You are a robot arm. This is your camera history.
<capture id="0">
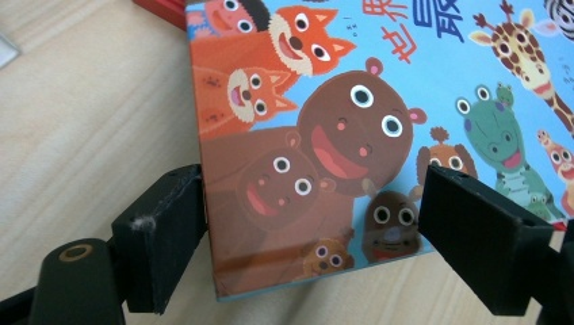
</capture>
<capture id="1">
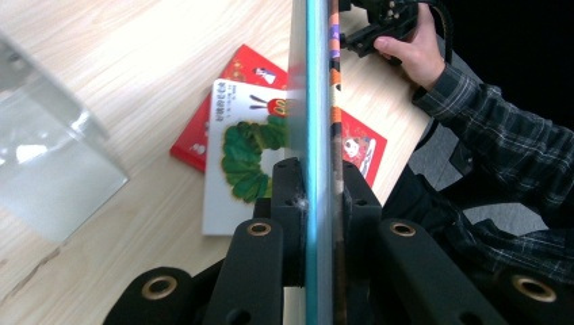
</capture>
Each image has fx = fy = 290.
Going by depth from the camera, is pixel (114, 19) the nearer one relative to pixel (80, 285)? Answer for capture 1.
no
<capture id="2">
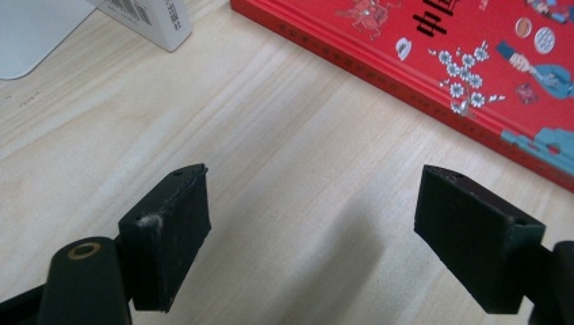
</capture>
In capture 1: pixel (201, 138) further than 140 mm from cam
yes
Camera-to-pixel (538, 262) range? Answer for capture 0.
About 63 mm from the camera.
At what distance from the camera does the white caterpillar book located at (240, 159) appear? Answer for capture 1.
The camera is 330 mm from the white caterpillar book located at (240, 159).
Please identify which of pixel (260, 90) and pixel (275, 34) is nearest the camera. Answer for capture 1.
Going with pixel (260, 90).
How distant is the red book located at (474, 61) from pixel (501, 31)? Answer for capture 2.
27 mm
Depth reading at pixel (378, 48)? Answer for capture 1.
It's about 403 mm away.
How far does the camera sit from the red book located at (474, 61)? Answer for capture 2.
Approximately 139 mm.
